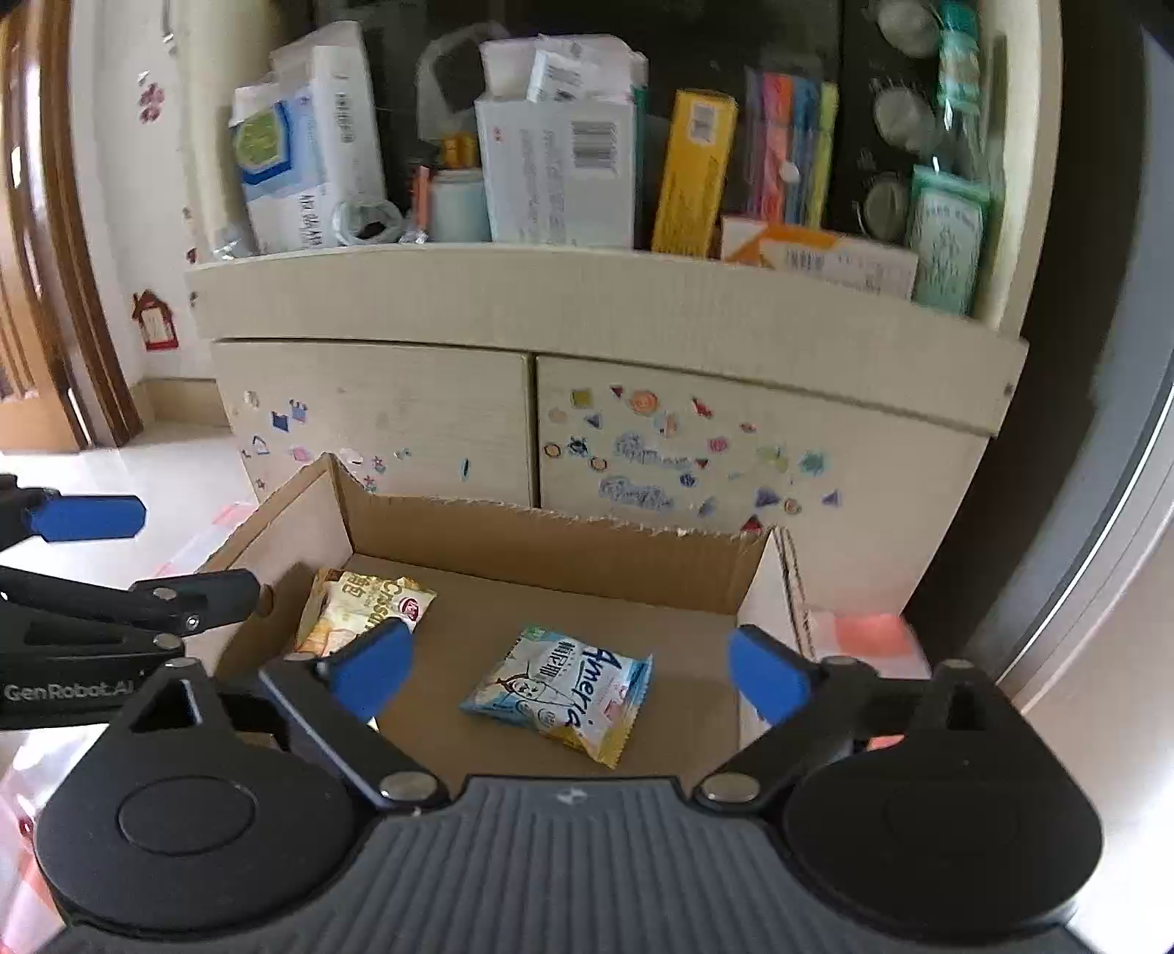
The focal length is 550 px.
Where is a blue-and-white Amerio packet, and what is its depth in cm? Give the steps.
Pixel: (562, 687)
Opposite edges: (499, 662), (637, 716)
Span in the image = √((637 - 499)² + (716 - 662)²) = 148 px
True span ≈ 7.4 cm
Distance from the camera = focal length · true span / span in the image = 550 · 7.4 / 148 = 27.5 cm
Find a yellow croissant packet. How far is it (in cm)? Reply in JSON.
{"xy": [364, 606], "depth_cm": 26.5}
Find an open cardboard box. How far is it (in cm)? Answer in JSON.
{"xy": [558, 536], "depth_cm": 32.2}
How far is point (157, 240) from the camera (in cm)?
82.1
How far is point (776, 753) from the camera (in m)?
0.063
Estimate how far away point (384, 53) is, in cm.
26.8
